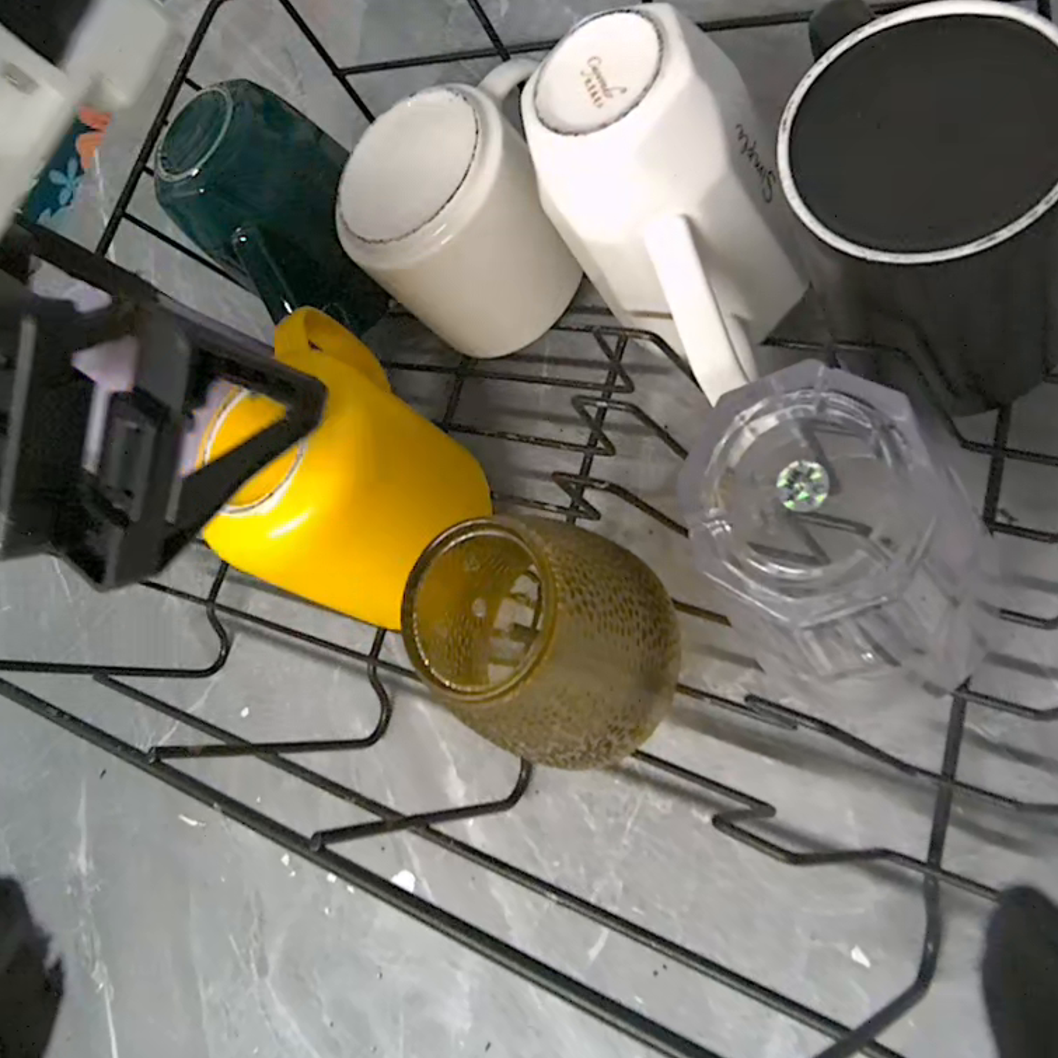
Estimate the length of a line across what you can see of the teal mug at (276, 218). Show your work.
Real size ≈ 7.3 cm
Endpoints: (228, 273), (339, 148)
Size in the image = √((339 − 228)² + (273 − 148)²) = 167 px
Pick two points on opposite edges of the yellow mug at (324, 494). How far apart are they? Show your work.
Real size ≈ 7.7 cm
Endpoints: (259, 579), (398, 399)
Size in the image = √((398 − 259)² + (579 − 399)²) = 227 px
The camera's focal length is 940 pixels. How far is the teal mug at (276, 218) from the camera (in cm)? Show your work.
Distance = focal length × real size ÷ size in the image = 940 × 7.3 ÷ 167 = 41.1 cm
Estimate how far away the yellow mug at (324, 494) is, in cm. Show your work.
Distance = focal length × real size ÷ size in the image = 940 × 7.7 ÷ 227 = 31.9 cm
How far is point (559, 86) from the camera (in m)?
0.306
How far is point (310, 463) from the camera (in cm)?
31.6
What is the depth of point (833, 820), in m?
0.312
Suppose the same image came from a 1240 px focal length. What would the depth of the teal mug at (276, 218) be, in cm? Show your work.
Distance = focal length × real size ÷ size in the image = 1240 × 7.3 ÷ 167 = 54.2 cm
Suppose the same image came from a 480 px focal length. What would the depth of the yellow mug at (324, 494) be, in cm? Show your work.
Distance = focal length × real size ÷ size in the image = 480 × 7.7 ÷ 227 = 16.3 cm
